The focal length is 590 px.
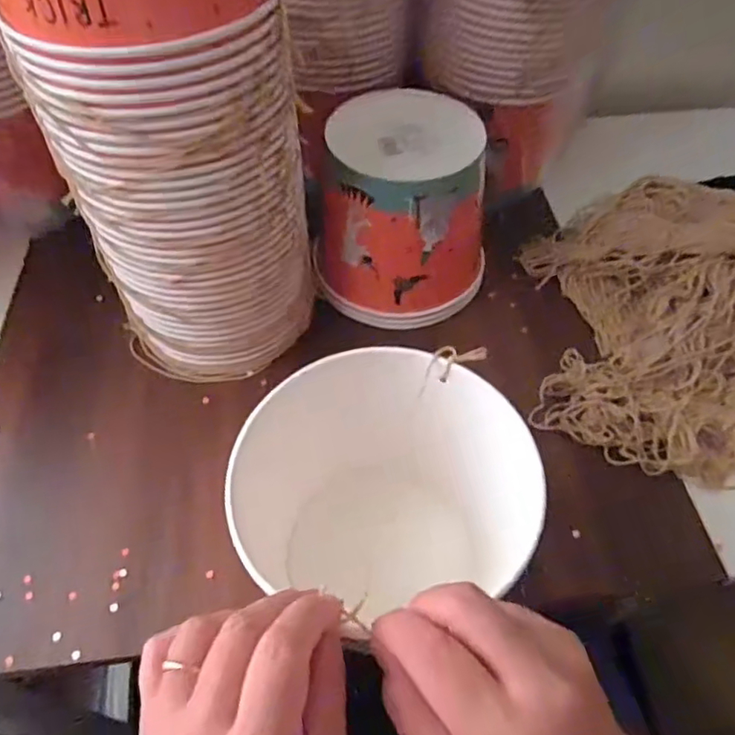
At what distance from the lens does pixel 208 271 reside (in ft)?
1.41

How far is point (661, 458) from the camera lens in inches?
18.00

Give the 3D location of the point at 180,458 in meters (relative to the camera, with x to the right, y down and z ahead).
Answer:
(-0.149, 0.073, 0.470)

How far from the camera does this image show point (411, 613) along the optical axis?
0.794 ft

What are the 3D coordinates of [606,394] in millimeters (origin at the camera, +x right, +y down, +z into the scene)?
(193, 22, 476)

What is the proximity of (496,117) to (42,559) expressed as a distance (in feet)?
1.74

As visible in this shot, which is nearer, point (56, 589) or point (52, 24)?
point (52, 24)

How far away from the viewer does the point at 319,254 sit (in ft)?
1.75

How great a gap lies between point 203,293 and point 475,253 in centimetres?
24.9

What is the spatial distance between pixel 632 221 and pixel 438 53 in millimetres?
234

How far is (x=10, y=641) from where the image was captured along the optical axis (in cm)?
38.7

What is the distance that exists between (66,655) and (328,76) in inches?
19.32

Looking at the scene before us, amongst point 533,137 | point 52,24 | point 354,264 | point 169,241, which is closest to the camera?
point 52,24

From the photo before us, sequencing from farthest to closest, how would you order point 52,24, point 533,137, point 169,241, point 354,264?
1. point 533,137
2. point 354,264
3. point 169,241
4. point 52,24

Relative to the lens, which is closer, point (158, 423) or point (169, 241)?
point (169, 241)

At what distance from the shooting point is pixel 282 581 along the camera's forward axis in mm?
395

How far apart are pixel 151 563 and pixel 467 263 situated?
356 millimetres

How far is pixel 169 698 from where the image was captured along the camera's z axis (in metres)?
0.23

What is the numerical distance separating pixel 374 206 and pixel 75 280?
33.2cm

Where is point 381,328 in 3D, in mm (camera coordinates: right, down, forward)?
(13, -36, 552)

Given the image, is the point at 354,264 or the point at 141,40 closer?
the point at 141,40

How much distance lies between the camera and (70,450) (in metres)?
0.47

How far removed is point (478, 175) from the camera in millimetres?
467
